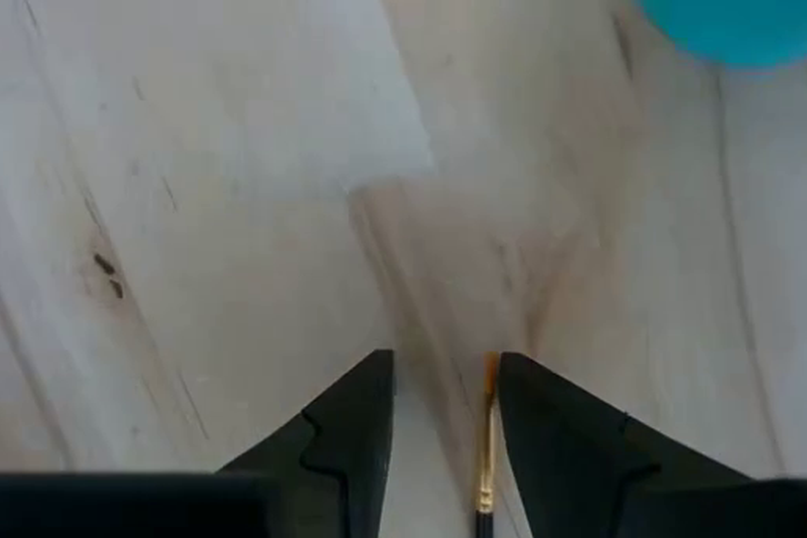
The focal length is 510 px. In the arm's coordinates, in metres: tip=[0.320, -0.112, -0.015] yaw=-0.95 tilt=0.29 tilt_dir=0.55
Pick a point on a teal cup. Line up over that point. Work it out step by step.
Teal cup: at (754, 29)
Where the gripper would land: (448, 371)
Error right in the picture ≈ 0.054 m
Error up in the picture ≈ 0.067 m
Picture right, in the arm's axes = (cos(yaw), sin(yaw)) = (cos(-0.95), sin(-0.95)) = (0.582, -0.813)
Picture up, in the arm's axes = (-sin(yaw), cos(yaw)) = (0.813, 0.582)
Move = error right · picture right + error up · picture up = 0.054 · (0.582, -0.813) + 0.067 · (0.813, 0.582) = (0.086, -0.005) m
New position = tip + move = (0.320, -0.112) + (0.086, -0.005) = (0.406, -0.117) m
Length of the move = √(0.086² + (-0.005)²) = 0.086 m
Lined up before moving (within 0.02 m)? 0.086 ≥ 0.02, so no
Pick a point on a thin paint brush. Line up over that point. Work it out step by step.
Thin paint brush: at (485, 455)
Where the gripper would land: (448, 371)
Error right in the picture ≈ 0.008 m
Error up in the picture ≈ -0.018 m
Picture right, in the arm's axes = (cos(yaw), sin(yaw)) = (cos(-0.95), sin(-0.95)) = (0.582, -0.813)
Picture up, in the arm's axes = (-sin(yaw), cos(yaw)) = (0.813, 0.582)
Move = error right · picture right + error up · picture up = 0.008 · (0.582, -0.813) + (-0.018) · (0.813, 0.582) = (-0.010, -0.017) m
New position = tip + move = (0.320, -0.112) + (-0.010, -0.017) = (0.310, -0.129) m
Length of the move = √((-0.010)² + (-0.017)²) = 0.01972 m
Lined up before moving (within 0.02 m)? 0.01972 < 0.02, so yes
